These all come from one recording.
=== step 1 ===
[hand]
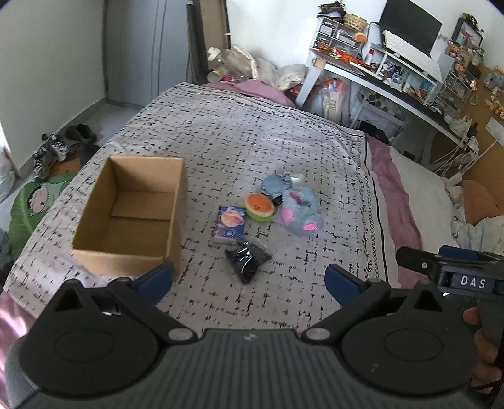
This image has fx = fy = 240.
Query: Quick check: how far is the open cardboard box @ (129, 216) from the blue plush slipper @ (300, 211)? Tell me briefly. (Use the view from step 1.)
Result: The open cardboard box @ (129, 216) and the blue plush slipper @ (300, 211) are 12.4 in apart.
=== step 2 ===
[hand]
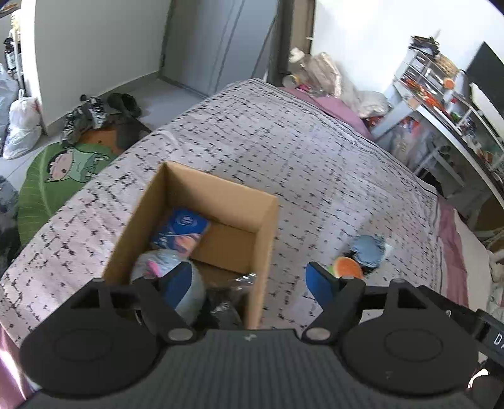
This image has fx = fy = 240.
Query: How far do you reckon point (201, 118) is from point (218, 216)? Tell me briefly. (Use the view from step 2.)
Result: Point (218, 216) lies at a distance from point (201, 118) of about 10.6 in.
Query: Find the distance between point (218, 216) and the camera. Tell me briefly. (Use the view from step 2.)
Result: The z-distance from the camera to point (218, 216) is 13.0 in.
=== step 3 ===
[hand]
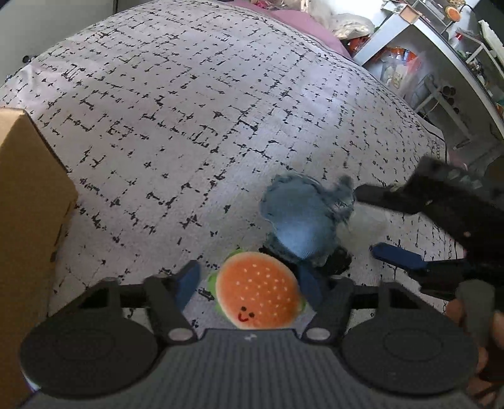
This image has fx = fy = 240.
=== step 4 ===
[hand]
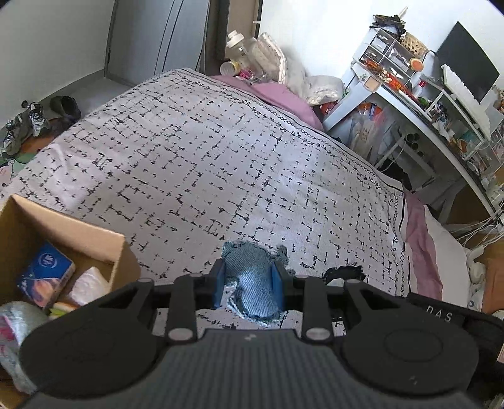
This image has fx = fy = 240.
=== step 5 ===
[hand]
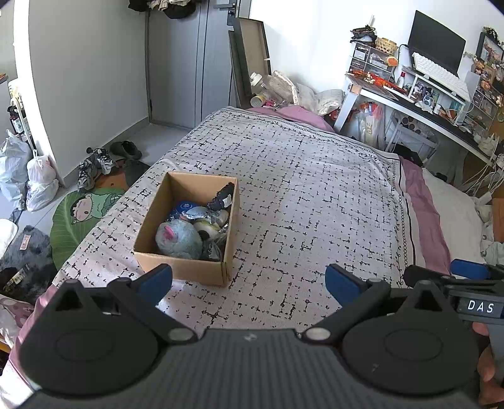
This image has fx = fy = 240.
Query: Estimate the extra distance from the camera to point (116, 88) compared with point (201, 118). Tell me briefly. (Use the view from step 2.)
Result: Depth-wise, point (116, 88) exceeds point (201, 118) by 24.8 in.
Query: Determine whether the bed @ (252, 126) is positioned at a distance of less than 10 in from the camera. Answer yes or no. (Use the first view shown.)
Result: no
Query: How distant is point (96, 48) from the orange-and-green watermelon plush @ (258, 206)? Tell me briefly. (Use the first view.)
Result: The segment joining the orange-and-green watermelon plush @ (258, 206) and point (96, 48) has a length of 64.7 in.
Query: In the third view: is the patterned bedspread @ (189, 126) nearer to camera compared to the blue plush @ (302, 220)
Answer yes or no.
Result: no
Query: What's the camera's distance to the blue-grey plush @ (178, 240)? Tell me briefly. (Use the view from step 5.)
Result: The depth of the blue-grey plush @ (178, 240) is 15.0 in.
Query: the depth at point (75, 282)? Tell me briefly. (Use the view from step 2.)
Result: In camera coordinates, point (75, 282) has a depth of 8.9 in.
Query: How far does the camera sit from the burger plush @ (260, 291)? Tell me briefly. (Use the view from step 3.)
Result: The burger plush @ (260, 291) sits 4.9 in from the camera.
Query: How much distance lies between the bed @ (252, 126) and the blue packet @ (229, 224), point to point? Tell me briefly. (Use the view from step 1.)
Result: The estimated distance from the blue packet @ (229, 224) to the bed @ (252, 126) is 15.5 in.
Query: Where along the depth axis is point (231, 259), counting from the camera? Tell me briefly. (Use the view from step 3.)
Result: In camera coordinates, point (231, 259) has a depth of 5.2 in.
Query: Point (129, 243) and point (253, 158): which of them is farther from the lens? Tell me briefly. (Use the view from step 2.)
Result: Of point (129, 243) and point (253, 158), the camera is farther from point (253, 158).
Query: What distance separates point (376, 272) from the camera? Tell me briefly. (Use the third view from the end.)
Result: From where the picture was taken, point (376, 272) is about 7.5 in away.
